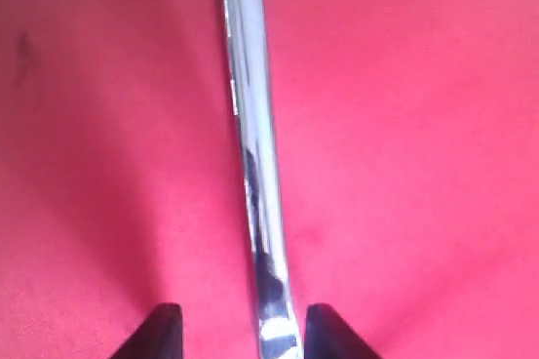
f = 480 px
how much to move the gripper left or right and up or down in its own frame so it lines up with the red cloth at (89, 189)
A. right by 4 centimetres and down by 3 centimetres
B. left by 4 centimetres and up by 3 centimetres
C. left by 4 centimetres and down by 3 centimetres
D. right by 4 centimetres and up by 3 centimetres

B.

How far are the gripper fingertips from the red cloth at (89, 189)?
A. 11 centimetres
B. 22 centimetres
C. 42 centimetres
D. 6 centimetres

D.

